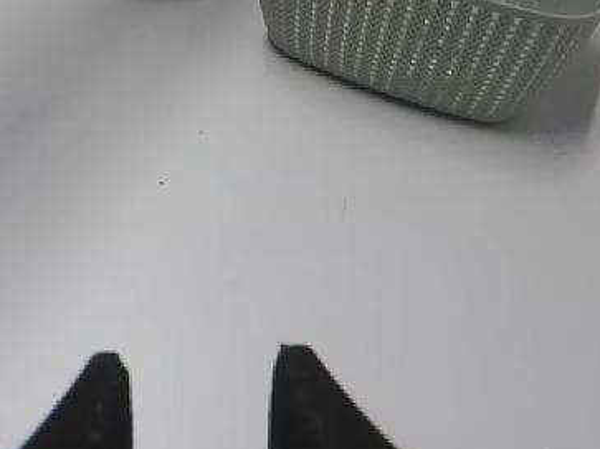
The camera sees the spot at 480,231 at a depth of 18 inches.
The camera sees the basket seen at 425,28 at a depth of 18 inches.
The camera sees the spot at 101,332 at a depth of 15 inches.
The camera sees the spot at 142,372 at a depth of 14 inches.
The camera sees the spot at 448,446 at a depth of 14 inches.
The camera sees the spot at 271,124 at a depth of 19 inches.
